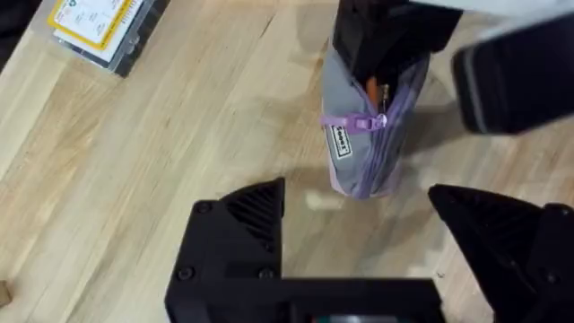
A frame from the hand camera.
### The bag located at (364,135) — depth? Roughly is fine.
31 centimetres

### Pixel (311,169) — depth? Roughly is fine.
39 centimetres

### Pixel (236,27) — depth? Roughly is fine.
42 centimetres

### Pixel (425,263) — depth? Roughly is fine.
36 centimetres

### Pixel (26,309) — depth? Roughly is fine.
41 centimetres

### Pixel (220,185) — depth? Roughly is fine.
40 centimetres

